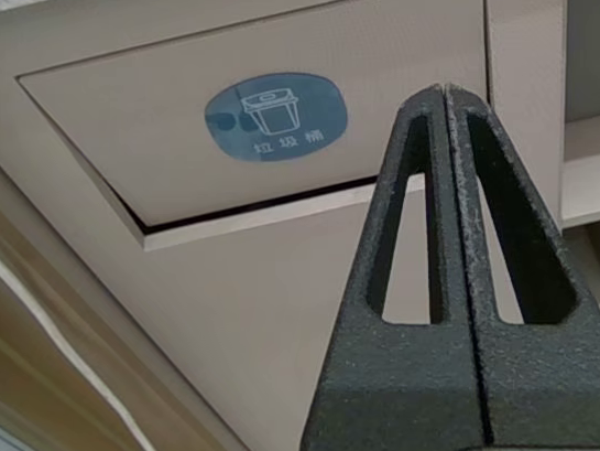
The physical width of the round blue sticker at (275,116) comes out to ten centimetres.
